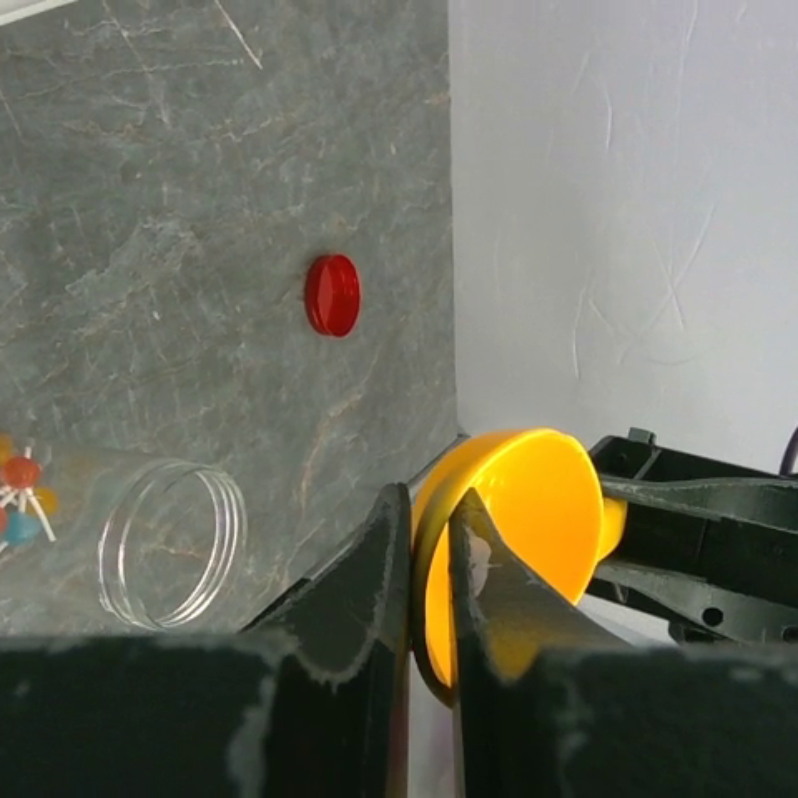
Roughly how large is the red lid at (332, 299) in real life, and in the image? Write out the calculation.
Actual span: about 6.5 cm
Endpoints: (332, 253), (332, 338)
Span in pixels = 338 - 253 = 85 px
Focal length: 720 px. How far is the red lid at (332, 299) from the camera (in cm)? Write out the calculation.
Depth = focal length * actual span / span in pixels = 720 * 6.5 / 85 = 55.1 cm
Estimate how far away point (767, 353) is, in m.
0.761
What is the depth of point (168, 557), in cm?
42.0
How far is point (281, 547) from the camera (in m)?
0.534
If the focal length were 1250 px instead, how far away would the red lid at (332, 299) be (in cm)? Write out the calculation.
Depth = focal length * actual span / span in pixels = 1250 * 6.5 / 85 = 95.6 cm
